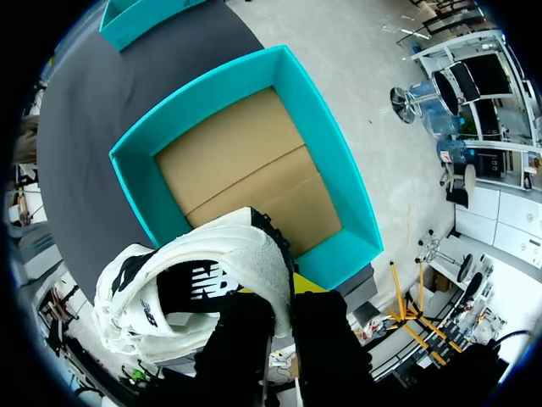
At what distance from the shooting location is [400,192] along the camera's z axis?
1384mm

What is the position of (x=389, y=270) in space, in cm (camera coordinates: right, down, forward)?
(110.7, 64.4, 155.7)

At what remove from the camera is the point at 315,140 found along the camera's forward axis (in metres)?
0.288

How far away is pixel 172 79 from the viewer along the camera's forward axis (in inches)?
9.96

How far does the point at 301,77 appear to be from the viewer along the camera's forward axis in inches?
7.72

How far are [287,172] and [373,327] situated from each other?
1.680 metres

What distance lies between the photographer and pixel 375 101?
1.164 metres

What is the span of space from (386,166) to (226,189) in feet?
4.625

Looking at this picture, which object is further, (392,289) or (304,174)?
(392,289)

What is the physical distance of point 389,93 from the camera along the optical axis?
1.172 metres

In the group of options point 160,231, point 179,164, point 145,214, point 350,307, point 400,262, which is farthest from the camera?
point 400,262

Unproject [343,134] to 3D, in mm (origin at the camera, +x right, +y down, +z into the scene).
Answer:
(428, -541, 1169)

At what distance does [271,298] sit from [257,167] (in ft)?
0.927

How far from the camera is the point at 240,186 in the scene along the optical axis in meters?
0.334

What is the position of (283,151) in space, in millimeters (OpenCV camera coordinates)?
(-2, -112, 335)

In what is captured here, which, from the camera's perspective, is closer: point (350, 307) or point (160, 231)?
point (160, 231)

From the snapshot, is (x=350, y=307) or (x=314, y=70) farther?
(x=314, y=70)

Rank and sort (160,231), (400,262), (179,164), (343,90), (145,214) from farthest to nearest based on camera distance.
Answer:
(400,262)
(343,90)
(179,164)
(160,231)
(145,214)

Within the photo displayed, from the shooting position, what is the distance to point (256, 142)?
0.321m

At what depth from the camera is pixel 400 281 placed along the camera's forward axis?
1.669 metres

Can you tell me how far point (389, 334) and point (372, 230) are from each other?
8.829ft

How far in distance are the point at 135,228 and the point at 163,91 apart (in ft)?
1.029

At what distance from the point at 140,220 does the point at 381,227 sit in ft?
5.326
